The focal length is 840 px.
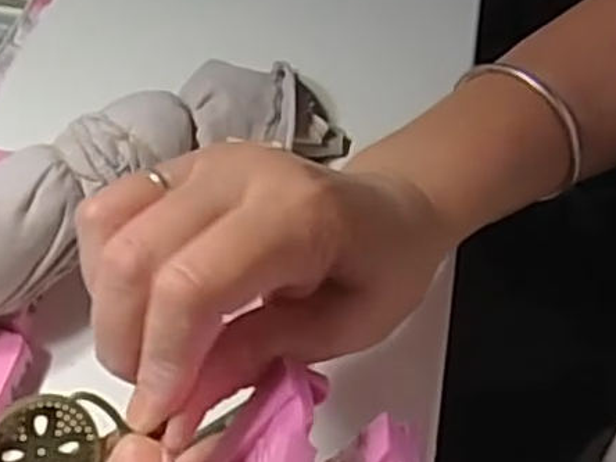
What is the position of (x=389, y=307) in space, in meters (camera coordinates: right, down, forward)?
(0.024, 0.022, 0.253)

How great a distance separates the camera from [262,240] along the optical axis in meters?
0.216

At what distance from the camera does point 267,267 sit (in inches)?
8.57

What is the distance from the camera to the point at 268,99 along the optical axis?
15.70 inches

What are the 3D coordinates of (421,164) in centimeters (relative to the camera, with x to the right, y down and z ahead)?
(4.1, -2.5, 30.4)

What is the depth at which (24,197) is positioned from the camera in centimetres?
32.5

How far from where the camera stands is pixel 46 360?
356 mm

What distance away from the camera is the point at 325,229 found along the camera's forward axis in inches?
9.14

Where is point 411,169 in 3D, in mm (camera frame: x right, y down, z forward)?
(37, -22, 301)

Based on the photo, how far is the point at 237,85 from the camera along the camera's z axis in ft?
1.306

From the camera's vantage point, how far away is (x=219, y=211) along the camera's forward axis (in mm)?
226

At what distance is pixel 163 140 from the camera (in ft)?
1.182
